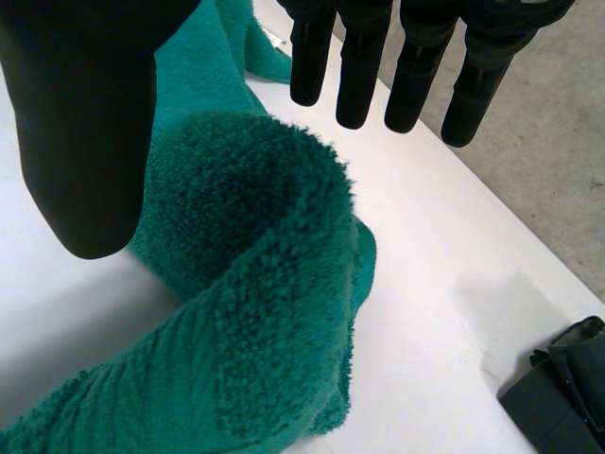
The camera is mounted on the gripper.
how far between the surface at (554, 148) and the surface at (409, 440)
A. 60 inches
B. 20 inches
C. 102 inches
D. 35 inches
-> B
The surface at (554, 148) closer than the surface at (382, 197)?
A. No
B. Yes
-> A
Which one is farther, camera-wise: the surface at (534, 80) or the surface at (81, 338)?
A. the surface at (81, 338)
B. the surface at (534, 80)
-> B
I want to know how far the surface at (448, 333) is from the surface at (382, 197).
A. 4 inches
B. 6 inches
-> B
Estimate the distance that separates the surface at (67, 340) and the surface at (534, 80).
A. 88 inches
B. 38 inches
C. 58 inches
D. 25 inches
-> D
